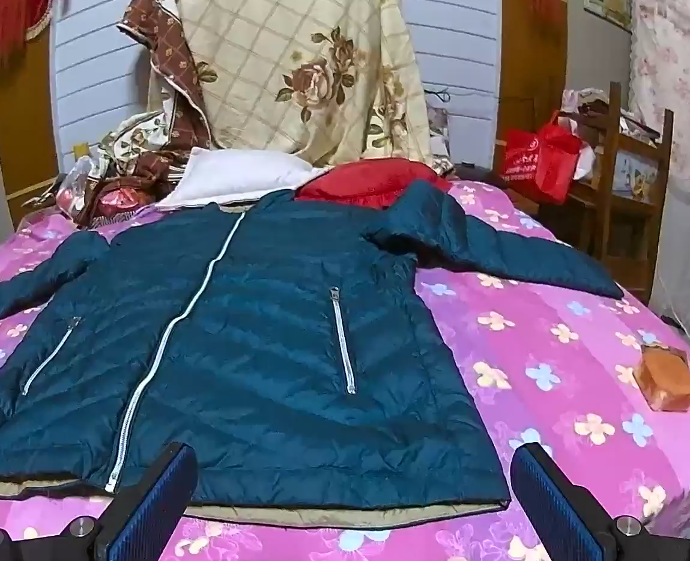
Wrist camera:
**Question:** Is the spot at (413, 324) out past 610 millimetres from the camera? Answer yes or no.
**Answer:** no

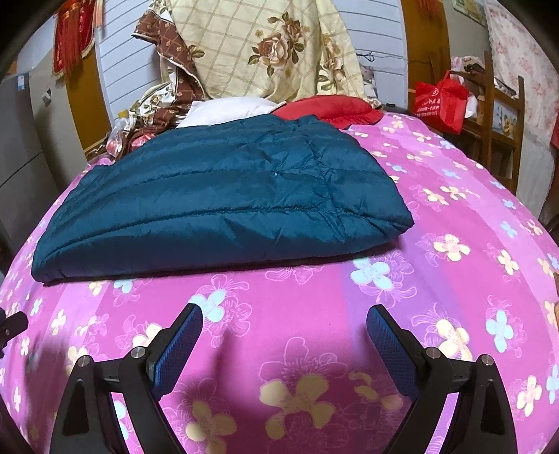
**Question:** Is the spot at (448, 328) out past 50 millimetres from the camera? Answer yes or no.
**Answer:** yes

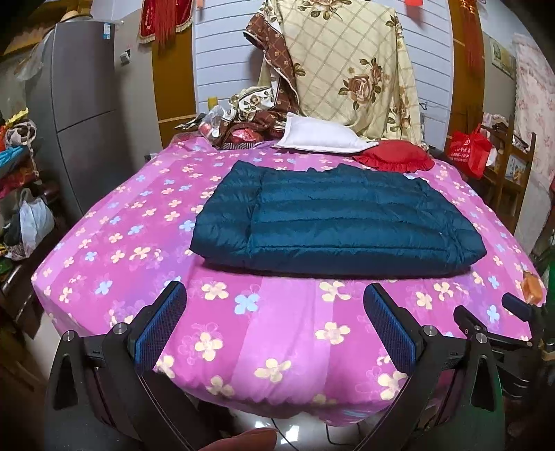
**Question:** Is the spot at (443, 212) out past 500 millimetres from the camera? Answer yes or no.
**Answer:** no

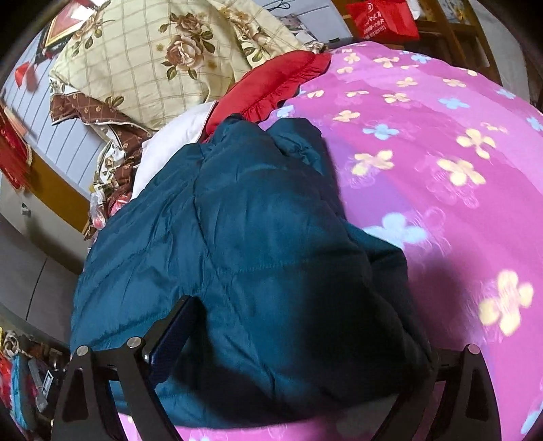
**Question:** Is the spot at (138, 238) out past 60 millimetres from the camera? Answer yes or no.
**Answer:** yes

